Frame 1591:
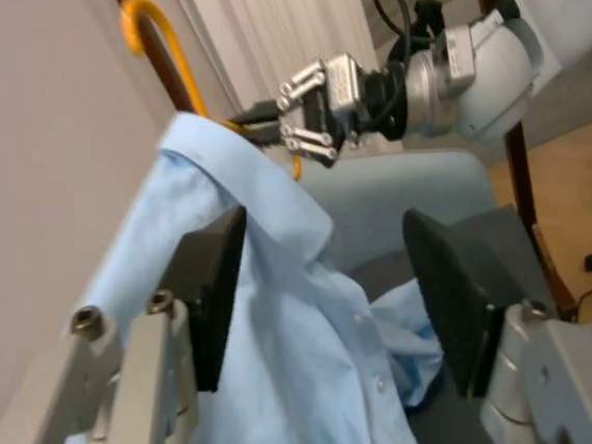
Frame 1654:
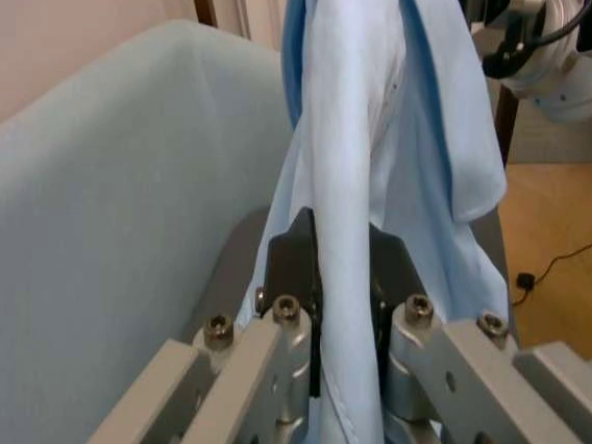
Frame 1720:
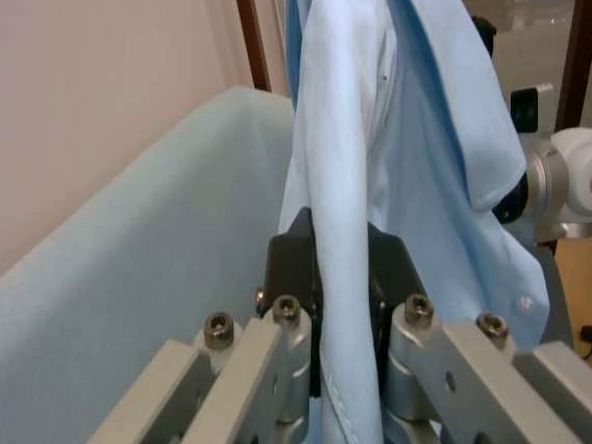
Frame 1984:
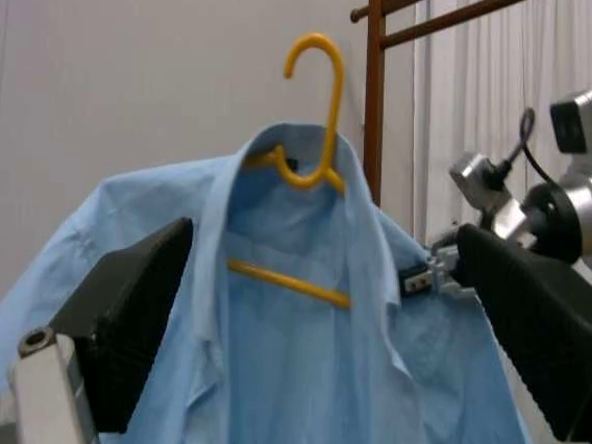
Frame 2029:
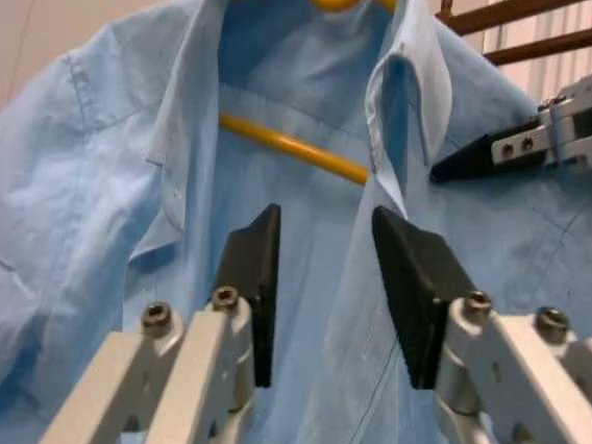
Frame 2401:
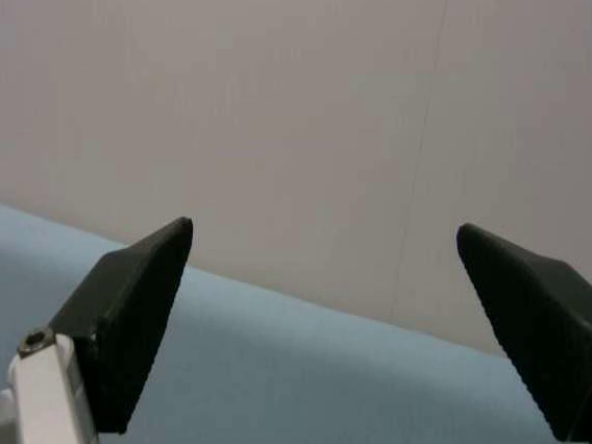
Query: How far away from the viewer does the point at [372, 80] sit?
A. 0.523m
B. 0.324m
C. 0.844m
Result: A
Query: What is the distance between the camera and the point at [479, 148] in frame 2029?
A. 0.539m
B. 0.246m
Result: B
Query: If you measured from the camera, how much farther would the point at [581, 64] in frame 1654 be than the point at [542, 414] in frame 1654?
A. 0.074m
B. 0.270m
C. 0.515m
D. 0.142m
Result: B
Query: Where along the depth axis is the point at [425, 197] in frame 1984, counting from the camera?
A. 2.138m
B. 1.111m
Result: B
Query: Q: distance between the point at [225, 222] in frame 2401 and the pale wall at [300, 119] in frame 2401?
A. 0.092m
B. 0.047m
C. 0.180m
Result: C
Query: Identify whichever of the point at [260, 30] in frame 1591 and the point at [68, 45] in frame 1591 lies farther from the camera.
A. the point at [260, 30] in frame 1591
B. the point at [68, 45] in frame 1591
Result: A
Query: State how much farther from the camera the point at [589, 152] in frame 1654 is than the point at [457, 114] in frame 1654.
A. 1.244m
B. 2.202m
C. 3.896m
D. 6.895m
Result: A
